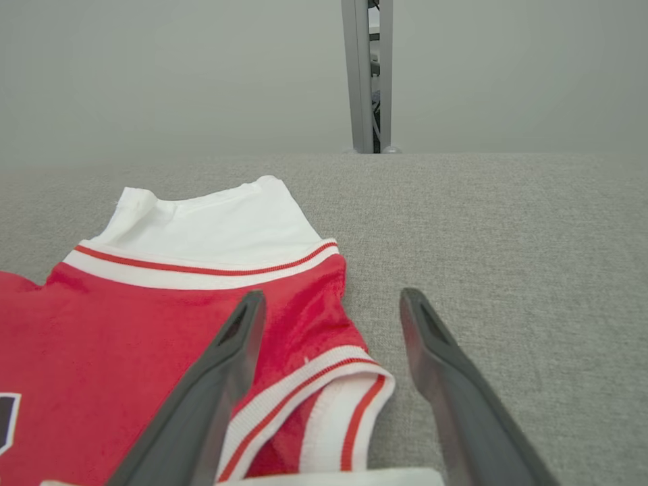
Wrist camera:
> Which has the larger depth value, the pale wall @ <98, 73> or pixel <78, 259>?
My answer is the pale wall @ <98, 73>.
